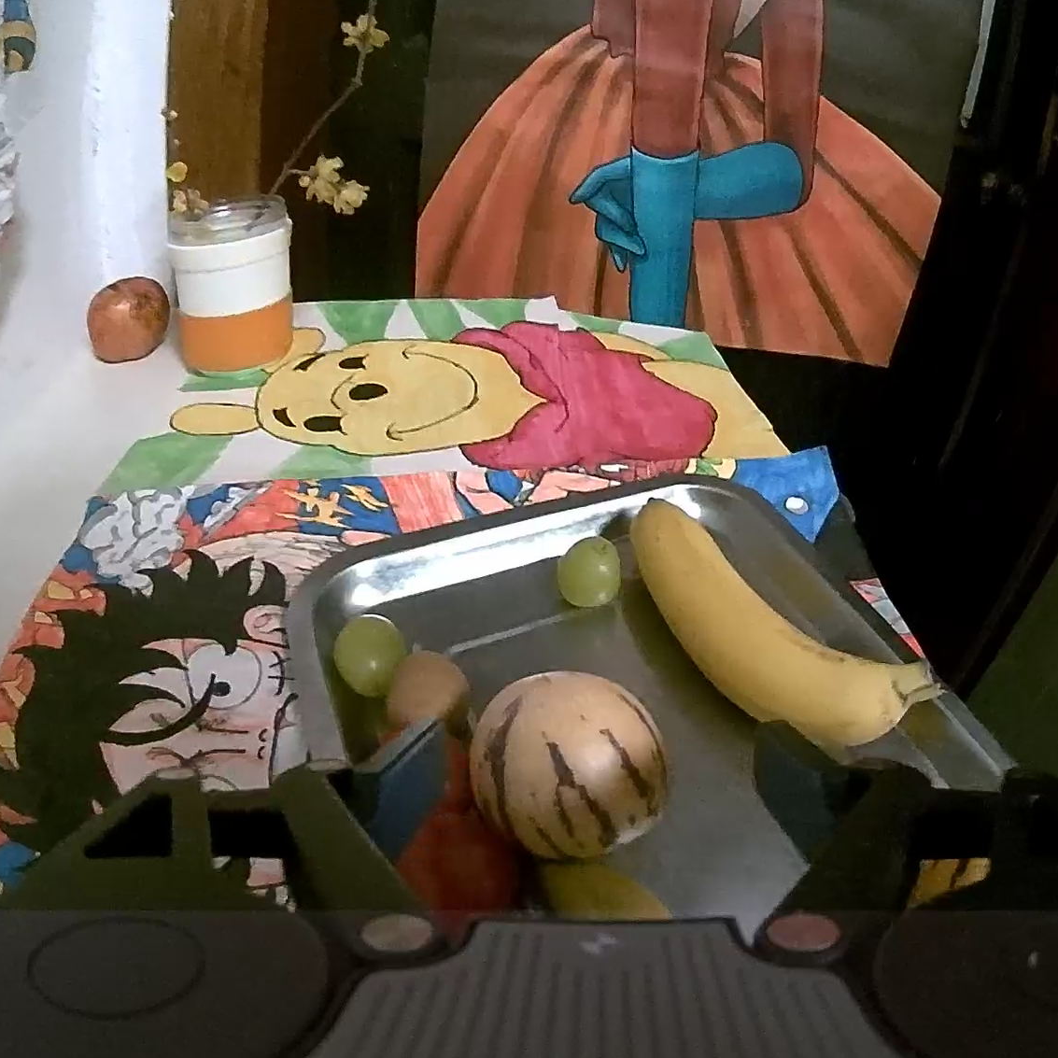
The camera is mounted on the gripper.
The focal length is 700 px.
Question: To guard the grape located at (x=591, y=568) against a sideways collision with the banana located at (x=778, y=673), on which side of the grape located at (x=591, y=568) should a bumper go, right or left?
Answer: right

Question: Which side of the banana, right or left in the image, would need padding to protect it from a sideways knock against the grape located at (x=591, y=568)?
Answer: left

